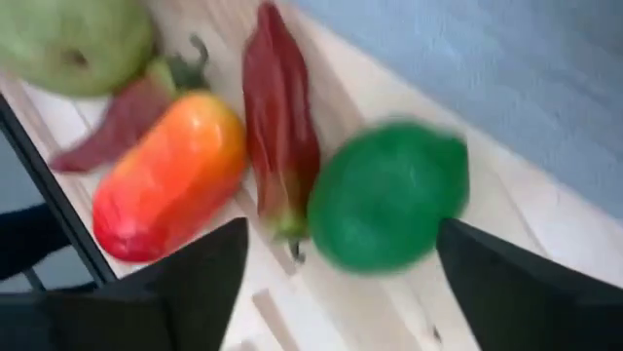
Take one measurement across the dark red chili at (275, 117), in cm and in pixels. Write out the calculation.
Actual size ≈ 3.6 cm
Opposite edges: (245, 122), (308, 112)
Size in pixels = sqrt((308 - 245)^2 + (122 - 112)^2) = 64 px
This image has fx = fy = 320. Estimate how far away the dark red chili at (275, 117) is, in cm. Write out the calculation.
Depth = focal length * actual size / size in pixels = 320 * 3.6 / 64 = 18.0 cm
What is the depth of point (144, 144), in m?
0.175
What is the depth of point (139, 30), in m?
0.192
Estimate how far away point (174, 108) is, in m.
0.174
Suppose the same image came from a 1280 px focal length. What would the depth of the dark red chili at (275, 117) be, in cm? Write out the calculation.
Depth = focal length * actual size / size in pixels = 1280 * 3.6 / 64 = 72.0 cm
